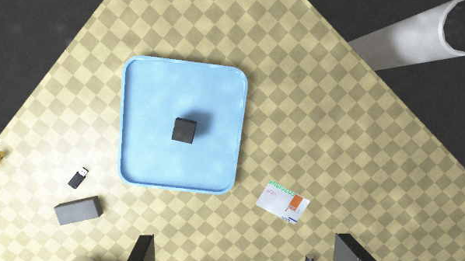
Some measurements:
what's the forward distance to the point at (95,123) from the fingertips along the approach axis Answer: 315 mm.
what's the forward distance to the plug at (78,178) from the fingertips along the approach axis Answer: 305 mm.
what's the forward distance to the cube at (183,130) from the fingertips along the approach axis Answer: 279 mm.
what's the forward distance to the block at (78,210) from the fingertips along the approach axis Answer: 292 mm.
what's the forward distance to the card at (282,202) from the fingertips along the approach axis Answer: 314 mm.
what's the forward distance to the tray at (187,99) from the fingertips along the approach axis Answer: 314 mm.
